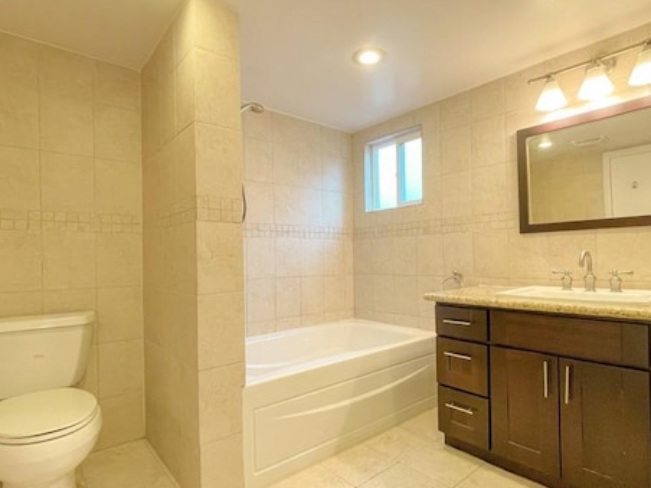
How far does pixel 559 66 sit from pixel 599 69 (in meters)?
0.26

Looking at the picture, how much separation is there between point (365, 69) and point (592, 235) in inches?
61.3

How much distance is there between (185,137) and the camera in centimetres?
165

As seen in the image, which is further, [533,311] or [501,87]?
[501,87]

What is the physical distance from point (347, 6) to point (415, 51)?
1.72ft

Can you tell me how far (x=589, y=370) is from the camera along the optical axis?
140 cm

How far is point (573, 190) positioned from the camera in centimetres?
197

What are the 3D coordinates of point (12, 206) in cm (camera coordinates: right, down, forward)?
(-150, -18, 190)

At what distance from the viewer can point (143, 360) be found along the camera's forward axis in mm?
2190

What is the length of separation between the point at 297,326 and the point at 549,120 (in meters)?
2.16

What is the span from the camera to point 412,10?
170 centimetres

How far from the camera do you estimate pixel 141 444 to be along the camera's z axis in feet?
6.96

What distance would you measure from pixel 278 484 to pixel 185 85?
183 cm

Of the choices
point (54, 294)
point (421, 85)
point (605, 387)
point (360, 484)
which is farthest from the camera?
point (421, 85)

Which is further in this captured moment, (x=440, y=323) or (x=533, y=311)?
(x=440, y=323)

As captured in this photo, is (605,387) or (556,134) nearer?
(605,387)

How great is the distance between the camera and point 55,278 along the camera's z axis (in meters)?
1.98

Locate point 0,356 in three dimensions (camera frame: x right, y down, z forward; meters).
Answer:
(-1.37, 0.48, 1.65)

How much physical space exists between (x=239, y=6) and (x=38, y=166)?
1.27m

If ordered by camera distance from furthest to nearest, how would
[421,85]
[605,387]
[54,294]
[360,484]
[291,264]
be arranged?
1. [291,264]
2. [421,85]
3. [54,294]
4. [360,484]
5. [605,387]

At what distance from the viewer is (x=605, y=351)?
1.36 metres

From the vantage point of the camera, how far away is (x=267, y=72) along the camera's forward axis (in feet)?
7.48

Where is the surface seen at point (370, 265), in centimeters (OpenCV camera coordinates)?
(39, 19, 313)
